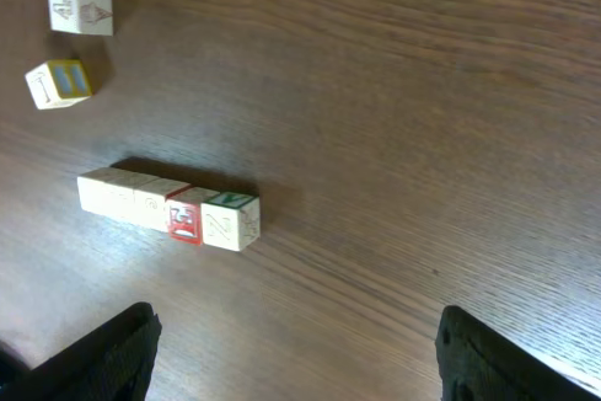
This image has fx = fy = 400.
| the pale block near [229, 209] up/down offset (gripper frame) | down by 0.055 meters |
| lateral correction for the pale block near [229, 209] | left |
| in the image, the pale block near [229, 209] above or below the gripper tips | above |
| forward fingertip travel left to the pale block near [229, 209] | 0.156 meters |
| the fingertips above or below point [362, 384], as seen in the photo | above |
